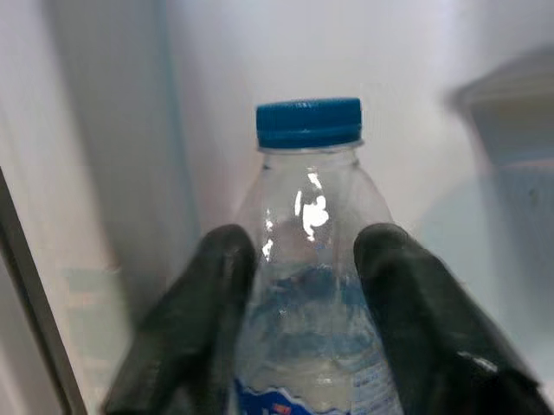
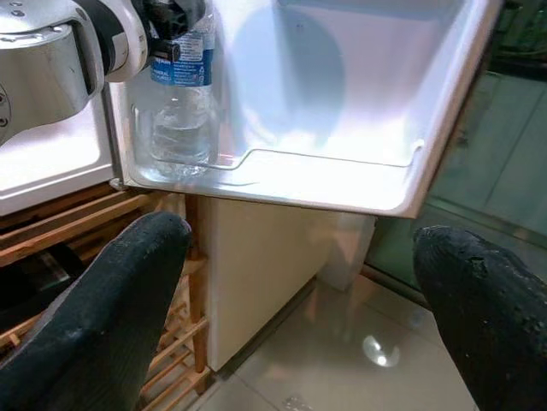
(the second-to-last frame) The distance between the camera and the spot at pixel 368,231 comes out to 9.3 centimeters.
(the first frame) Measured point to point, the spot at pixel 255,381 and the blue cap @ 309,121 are 7.3 centimeters apart.
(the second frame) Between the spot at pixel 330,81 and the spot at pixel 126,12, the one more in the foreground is the spot at pixel 126,12.
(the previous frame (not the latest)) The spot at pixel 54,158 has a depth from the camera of 7.6 centimeters.
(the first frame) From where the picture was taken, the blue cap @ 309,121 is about 8.9 centimeters away.
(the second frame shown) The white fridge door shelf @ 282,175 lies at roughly 41.3 centimeters from the camera.
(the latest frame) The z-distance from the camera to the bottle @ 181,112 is 38.3 centimeters.
